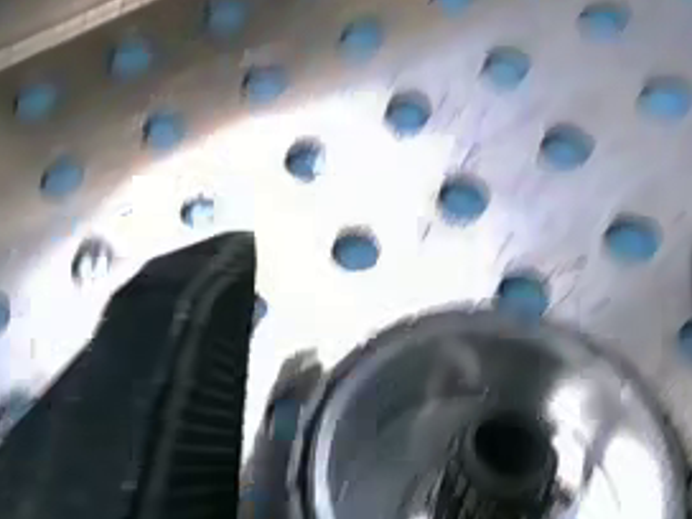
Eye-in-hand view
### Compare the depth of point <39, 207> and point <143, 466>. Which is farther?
point <39, 207>

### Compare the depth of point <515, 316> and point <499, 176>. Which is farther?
point <499, 176>

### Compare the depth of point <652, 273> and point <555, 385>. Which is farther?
point <652, 273>

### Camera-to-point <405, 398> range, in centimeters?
9.4

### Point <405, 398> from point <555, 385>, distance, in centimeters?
1.4

